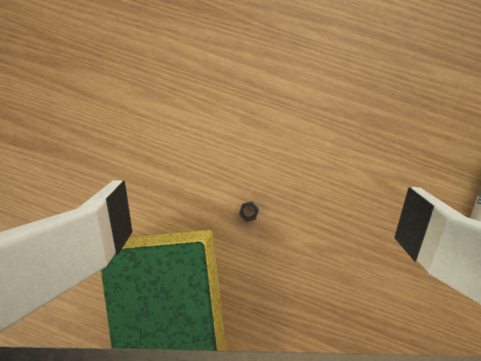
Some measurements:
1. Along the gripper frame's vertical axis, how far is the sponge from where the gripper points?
83mm down.
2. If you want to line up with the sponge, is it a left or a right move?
Left.
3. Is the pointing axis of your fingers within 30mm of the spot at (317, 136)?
No.
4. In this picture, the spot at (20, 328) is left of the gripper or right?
Left.
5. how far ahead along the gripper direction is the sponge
Around 41mm.
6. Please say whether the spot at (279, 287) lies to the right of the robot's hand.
Yes.
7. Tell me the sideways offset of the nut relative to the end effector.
3mm to the left.
